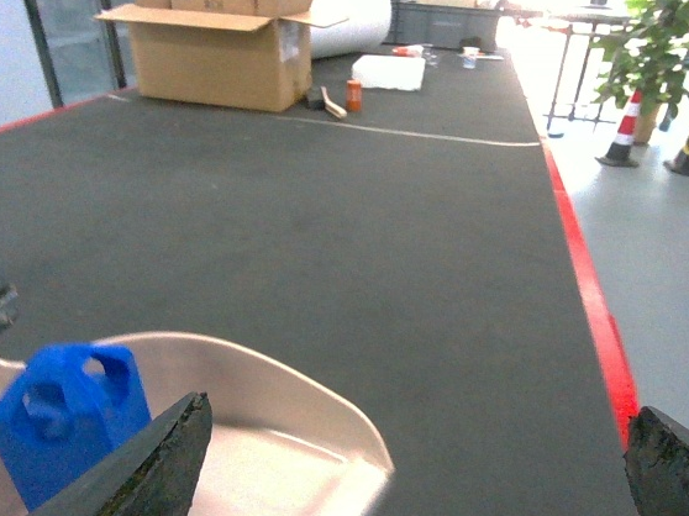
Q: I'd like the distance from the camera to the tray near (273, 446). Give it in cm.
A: The tray near (273, 446) sits about 27.4 centimetres away.
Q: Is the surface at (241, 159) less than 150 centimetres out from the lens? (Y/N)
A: Y.
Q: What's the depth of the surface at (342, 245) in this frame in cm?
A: That's 79.6 centimetres.
